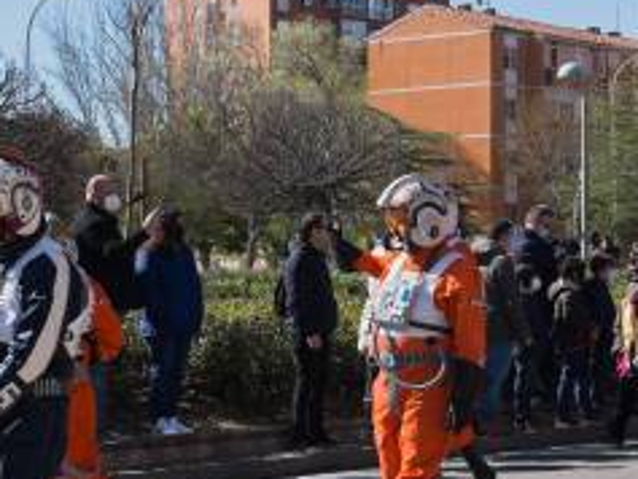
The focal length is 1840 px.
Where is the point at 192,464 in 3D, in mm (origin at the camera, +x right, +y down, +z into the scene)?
(-1047, 1874, 15530)

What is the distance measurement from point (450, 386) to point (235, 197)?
167ft

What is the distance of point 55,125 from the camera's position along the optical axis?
40.2 m

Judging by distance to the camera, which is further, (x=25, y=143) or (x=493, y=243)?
(x=25, y=143)

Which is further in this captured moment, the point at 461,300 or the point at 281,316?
the point at 281,316

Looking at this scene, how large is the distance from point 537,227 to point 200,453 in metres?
4.64

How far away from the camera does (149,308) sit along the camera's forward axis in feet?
51.5

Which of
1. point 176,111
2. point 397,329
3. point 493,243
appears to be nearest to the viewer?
point 397,329

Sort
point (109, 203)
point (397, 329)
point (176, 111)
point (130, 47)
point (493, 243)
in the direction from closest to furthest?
point (397, 329), point (109, 203), point (493, 243), point (130, 47), point (176, 111)

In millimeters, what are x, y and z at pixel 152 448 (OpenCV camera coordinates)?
(-1356, 1708, 15281)

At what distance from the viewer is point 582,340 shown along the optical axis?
59.9ft

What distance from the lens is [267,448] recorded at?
16.2 metres

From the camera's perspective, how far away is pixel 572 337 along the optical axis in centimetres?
1822

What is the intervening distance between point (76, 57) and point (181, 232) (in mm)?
36204

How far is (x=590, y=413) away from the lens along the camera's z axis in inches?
745

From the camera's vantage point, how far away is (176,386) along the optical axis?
15905mm

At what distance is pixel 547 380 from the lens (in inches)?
786

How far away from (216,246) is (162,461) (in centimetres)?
4967

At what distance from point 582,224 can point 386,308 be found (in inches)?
1555

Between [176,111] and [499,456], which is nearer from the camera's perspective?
[499,456]

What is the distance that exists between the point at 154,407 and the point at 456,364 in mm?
7568

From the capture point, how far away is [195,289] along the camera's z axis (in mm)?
15766

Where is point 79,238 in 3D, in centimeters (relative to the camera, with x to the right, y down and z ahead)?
(-182, -1, 1434)
